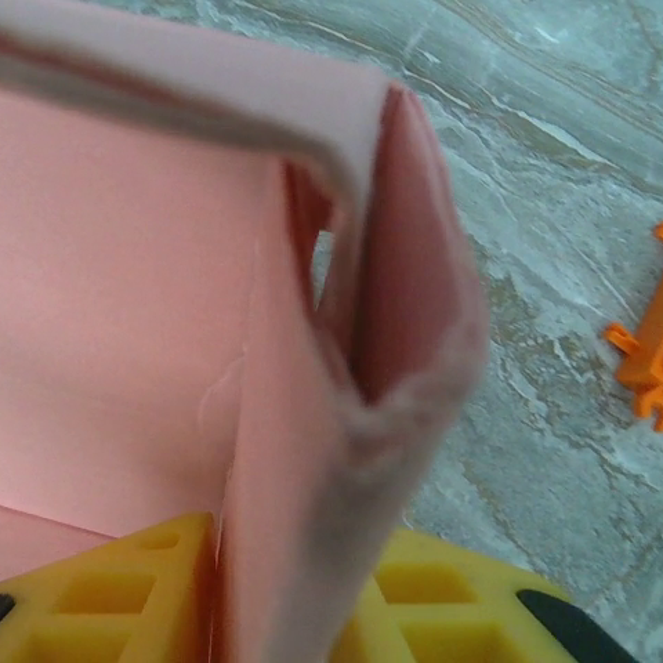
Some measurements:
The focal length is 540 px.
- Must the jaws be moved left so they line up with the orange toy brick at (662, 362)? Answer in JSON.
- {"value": false}
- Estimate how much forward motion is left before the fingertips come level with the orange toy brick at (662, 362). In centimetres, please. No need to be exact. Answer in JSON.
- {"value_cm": 13}
